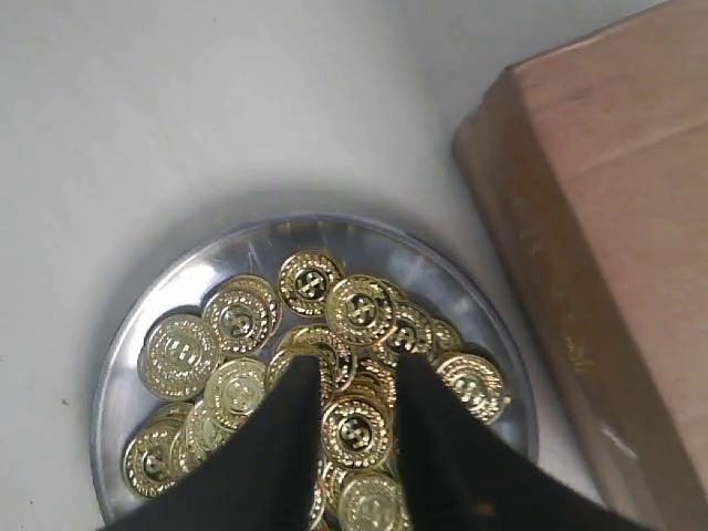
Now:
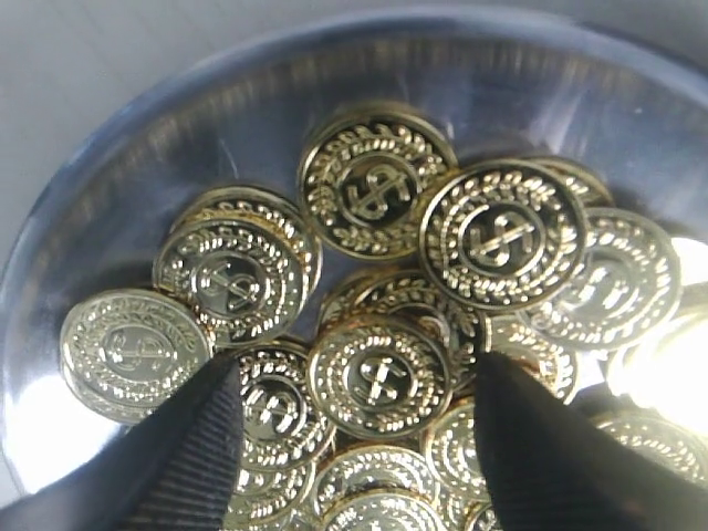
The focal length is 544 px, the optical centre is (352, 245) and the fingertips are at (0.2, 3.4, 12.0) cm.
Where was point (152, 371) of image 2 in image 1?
[188, 363]
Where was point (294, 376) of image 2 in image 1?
[258, 378]
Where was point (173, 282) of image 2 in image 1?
[210, 316]
